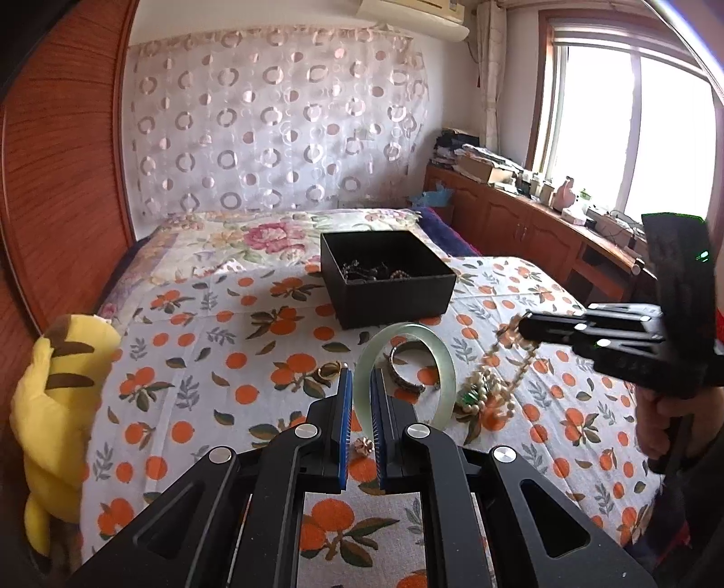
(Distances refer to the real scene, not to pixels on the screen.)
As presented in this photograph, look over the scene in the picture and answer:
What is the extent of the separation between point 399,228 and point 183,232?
40.12 inches

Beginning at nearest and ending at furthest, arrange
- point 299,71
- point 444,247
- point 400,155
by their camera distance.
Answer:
1. point 444,247
2. point 299,71
3. point 400,155

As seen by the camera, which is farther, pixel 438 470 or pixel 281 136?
pixel 281 136

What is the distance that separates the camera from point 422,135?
76.29 inches

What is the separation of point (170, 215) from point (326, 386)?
7.171 feet

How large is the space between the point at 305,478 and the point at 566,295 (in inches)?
20.35

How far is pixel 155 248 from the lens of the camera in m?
0.860

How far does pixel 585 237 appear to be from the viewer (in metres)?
0.984

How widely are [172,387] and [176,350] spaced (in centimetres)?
4.9

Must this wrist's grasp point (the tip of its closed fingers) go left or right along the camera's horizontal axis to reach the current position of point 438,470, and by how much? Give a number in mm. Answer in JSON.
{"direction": "right", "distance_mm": 20}

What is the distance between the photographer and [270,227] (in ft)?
3.870

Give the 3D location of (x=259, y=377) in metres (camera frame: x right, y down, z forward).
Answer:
(-0.090, 0.062, 0.229)

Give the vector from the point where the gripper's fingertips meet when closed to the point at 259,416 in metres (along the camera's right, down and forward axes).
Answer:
(-0.081, 0.051, 0.068)

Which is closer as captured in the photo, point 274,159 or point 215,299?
point 215,299

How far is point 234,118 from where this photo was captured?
57.49 inches

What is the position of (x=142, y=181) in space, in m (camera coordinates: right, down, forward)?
(-1.640, -0.945, 1.434)

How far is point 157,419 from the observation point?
174 millimetres

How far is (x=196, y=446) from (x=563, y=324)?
11.04 inches

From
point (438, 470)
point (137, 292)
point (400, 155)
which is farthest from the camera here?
point (400, 155)

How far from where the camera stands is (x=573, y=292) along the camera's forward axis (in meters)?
1.216

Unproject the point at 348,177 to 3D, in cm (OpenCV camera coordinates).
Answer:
(-10.5, -101.8, 201.4)

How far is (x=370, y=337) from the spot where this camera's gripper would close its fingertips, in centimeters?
15.5

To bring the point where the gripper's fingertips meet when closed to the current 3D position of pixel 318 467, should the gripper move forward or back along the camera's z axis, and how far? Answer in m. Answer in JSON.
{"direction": "back", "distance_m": 0.061}

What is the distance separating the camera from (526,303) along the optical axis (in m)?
0.367

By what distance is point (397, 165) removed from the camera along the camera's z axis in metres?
2.035

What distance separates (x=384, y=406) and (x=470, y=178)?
2017 millimetres
